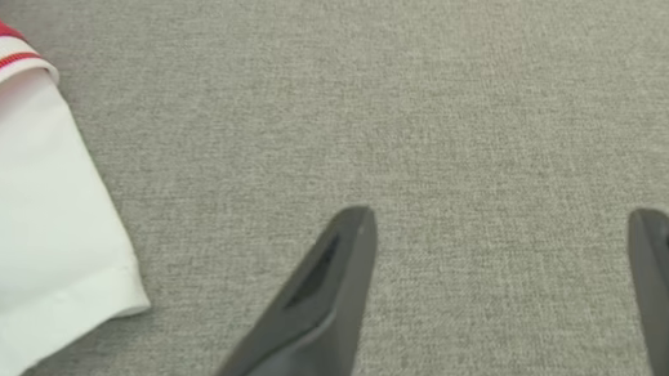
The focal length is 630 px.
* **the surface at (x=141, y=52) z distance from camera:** 25.1 centimeters
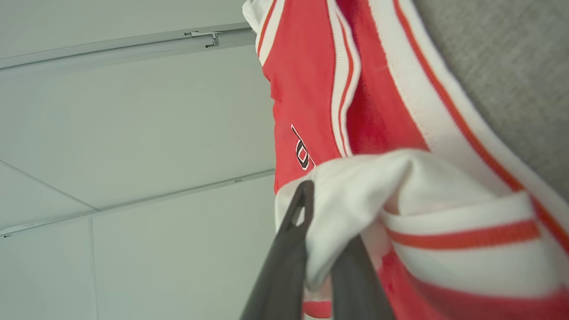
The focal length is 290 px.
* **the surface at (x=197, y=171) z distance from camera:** 113.7 centimeters
